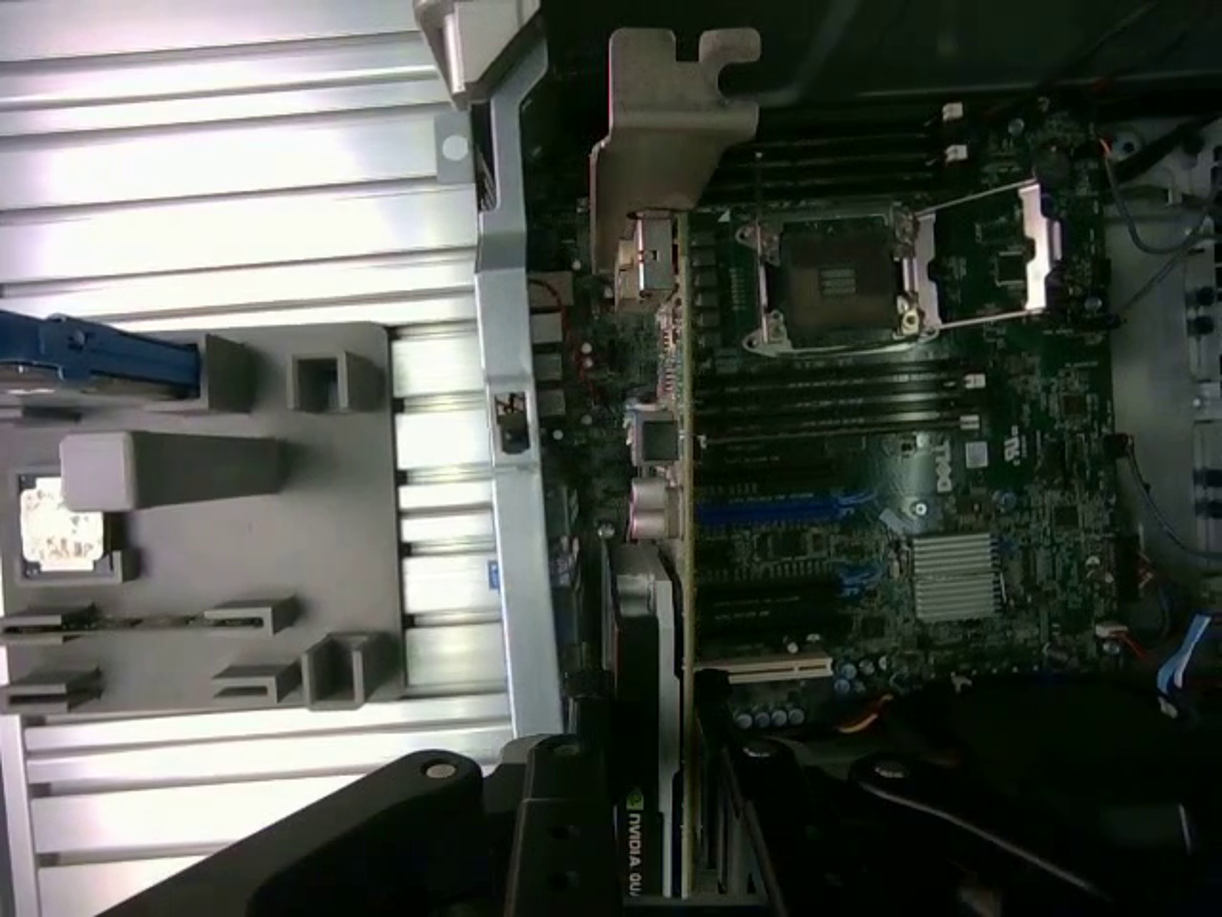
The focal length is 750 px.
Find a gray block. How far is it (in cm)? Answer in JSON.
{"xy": [117, 472], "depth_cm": 26.8}
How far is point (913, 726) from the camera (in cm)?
33.7
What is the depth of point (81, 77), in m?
0.409
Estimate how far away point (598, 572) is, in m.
0.395
